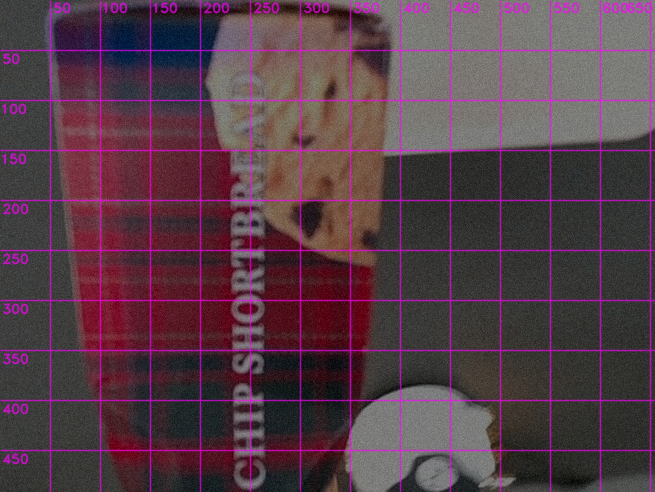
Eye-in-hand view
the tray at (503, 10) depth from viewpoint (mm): 473
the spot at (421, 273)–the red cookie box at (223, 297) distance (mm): 555
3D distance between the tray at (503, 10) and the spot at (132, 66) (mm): 459
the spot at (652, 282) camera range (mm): 655
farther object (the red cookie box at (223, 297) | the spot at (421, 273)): spot at (421, 273)
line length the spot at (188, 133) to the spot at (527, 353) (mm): 688
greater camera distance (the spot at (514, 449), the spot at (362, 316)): spot at (514, 449)
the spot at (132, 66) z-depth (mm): 69
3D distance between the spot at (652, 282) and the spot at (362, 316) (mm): 663
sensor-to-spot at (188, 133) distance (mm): 71
